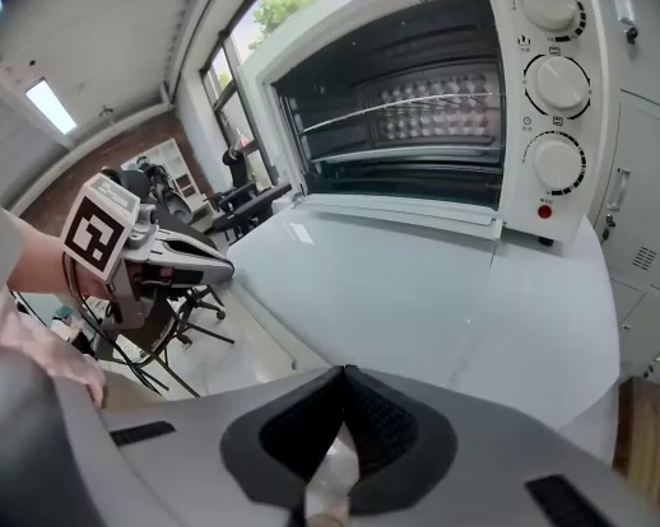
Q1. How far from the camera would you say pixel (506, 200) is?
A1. ~13.6 cm.

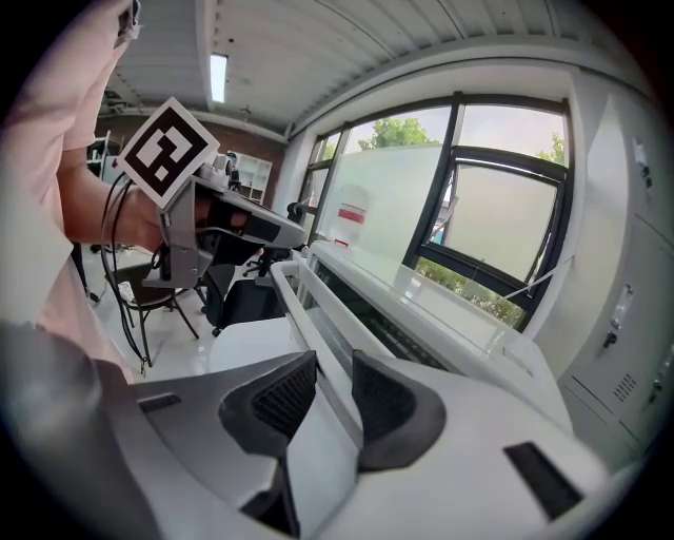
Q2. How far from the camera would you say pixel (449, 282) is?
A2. ~104.5 cm.

